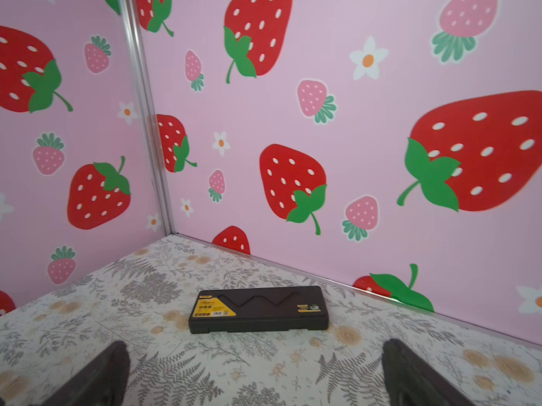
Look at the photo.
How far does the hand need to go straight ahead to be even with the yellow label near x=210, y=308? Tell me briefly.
Around 30 centimetres to go.
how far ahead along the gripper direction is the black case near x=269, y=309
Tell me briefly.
28 centimetres forward.
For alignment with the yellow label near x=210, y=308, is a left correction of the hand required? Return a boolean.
True
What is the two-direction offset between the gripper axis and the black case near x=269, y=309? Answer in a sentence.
To center the black case near x=269, y=309 on the tool axis, the gripper moves 3 centimetres to the right and 28 centimetres down.
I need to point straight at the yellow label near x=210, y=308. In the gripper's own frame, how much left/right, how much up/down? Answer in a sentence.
It's 8 centimetres to the left and 29 centimetres down.
